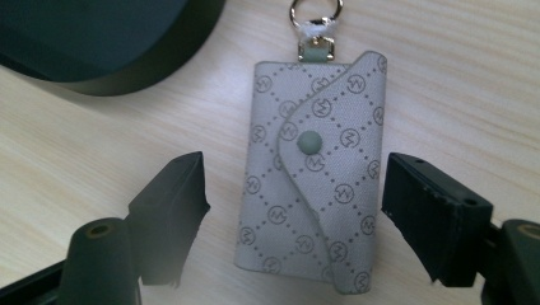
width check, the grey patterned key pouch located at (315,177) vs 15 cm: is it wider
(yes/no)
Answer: No.
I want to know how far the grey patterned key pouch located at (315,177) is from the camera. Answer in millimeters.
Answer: 119 mm.
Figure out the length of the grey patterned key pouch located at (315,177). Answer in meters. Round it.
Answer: 0.10 m.
